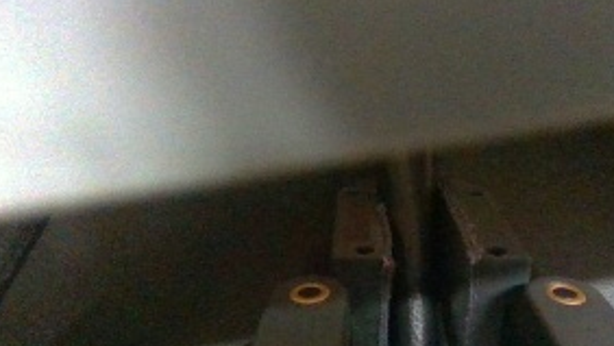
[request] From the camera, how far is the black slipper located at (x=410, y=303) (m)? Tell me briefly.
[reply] Close to 0.094 m.
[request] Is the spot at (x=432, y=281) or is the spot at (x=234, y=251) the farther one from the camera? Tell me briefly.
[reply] That would be the spot at (x=234, y=251).
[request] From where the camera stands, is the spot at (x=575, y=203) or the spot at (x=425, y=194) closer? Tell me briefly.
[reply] The spot at (x=425, y=194) is nearer the lens.
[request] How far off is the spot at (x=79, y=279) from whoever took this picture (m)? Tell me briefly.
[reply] 0.157 m or so.
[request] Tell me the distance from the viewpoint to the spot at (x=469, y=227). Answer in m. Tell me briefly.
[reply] Depth: 0.086 m.
